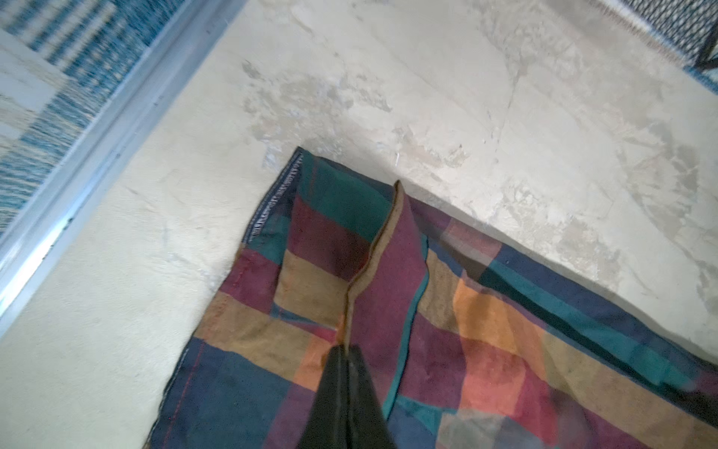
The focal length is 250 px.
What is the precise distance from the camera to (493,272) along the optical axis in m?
0.21

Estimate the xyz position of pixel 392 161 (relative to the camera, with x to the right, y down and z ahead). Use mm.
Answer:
(42, -47, 226)

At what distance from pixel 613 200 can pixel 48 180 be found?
1.792 ft

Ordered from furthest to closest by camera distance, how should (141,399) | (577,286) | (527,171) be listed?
(527,171) > (577,286) > (141,399)

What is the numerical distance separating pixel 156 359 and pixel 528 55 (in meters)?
0.42

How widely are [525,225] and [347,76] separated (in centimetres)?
21.1

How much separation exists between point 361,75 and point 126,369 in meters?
0.29

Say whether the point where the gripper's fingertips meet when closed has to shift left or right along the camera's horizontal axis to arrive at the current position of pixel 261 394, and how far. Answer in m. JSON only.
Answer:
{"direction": "left", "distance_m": 0.061}

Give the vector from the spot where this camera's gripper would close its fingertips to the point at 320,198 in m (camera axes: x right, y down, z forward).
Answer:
(-0.017, -0.064, 0.086)

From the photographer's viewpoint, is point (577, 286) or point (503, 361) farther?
point (577, 286)

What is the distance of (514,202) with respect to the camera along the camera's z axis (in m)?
0.24

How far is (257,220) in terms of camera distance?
20.3 centimetres

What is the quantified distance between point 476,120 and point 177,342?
12.35 inches

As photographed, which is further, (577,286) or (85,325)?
(577,286)

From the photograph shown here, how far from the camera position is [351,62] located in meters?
0.23

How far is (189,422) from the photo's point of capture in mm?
180

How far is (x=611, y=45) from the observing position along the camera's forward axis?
273 mm

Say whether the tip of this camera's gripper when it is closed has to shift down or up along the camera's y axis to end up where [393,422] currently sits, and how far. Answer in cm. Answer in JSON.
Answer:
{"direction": "down", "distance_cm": 9.5}

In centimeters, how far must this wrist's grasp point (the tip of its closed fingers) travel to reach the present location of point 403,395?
12.6

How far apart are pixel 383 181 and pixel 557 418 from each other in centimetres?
23.2

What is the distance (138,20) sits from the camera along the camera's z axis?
0.24m

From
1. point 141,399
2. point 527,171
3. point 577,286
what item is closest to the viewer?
point 141,399

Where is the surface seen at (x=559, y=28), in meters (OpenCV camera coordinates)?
(0.229, -0.187, 0.267)

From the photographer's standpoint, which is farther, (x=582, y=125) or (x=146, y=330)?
(x=582, y=125)

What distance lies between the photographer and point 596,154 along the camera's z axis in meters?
0.25

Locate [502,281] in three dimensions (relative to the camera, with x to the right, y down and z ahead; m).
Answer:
(0.133, 0.051, 0.212)

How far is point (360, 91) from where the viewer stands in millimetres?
231
